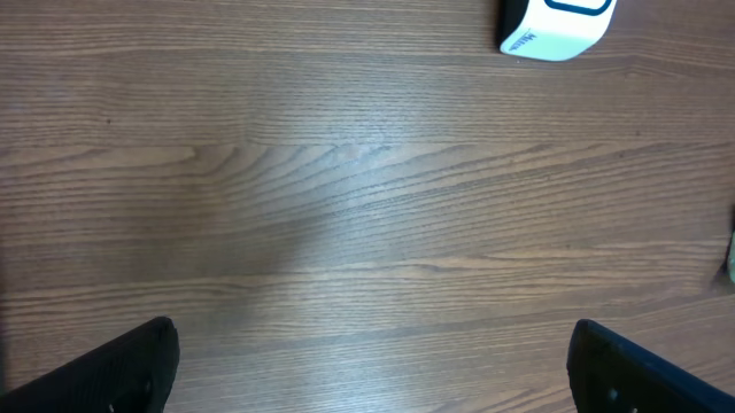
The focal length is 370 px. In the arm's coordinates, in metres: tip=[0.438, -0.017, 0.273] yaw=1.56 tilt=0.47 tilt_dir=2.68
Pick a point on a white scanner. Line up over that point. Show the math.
White scanner: pixel (552, 29)
Where the gripper would land: (307, 230)
Offset right in the picture ≈ 0.223 m
Offset up in the picture ≈ 0.192 m
Picture right, in the arm's axes = (cos(yaw), sin(yaw)) = (cos(1.56), sin(1.56)) = (0.011, 1.000)
Picture up, in the arm's axes = (-sin(yaw), cos(yaw)) = (-1.000, 0.011)
Move = offset right × picture right + offset up × picture up = 0.223 × (0.011, 1.000) + 0.192 × (-1.000, 0.011) = (-0.190, 0.225) m
Target = tip + move = (0.438, -0.017) + (-0.190, 0.225) = (0.248, 0.208) m
Distance to move = √((-0.190)² + 0.225²) = 0.294 m
Already lined up (within 0.02 m)? 0.294 ≥ 0.02, so no
